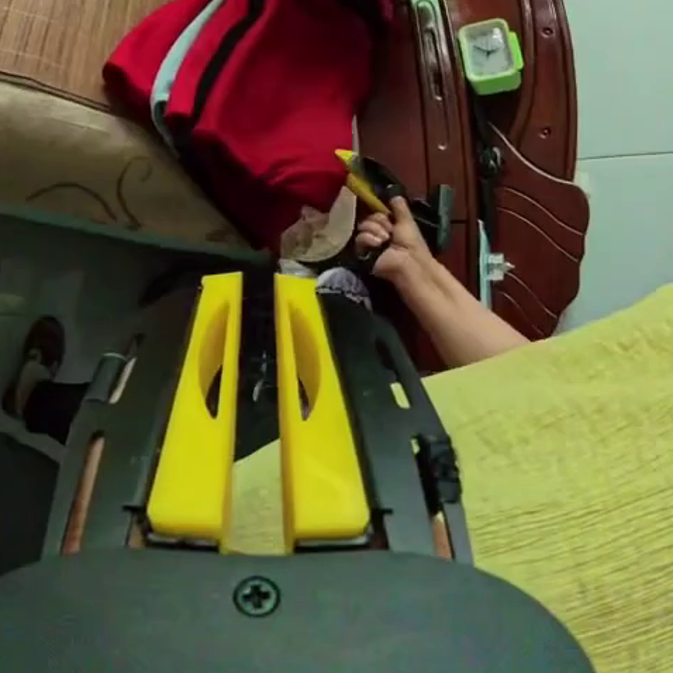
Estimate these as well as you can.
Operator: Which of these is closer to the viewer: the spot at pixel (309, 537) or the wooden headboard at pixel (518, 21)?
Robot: The spot at pixel (309, 537).
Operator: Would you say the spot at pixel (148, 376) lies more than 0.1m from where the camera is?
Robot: Nope.
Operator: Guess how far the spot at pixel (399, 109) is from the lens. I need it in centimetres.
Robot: Roughly 86.5cm.
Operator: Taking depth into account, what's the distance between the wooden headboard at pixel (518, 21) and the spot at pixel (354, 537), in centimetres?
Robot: Roughly 122.9cm.
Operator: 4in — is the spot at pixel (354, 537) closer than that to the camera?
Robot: Yep.
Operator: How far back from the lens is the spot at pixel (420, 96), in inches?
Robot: Roughly 33.4in.
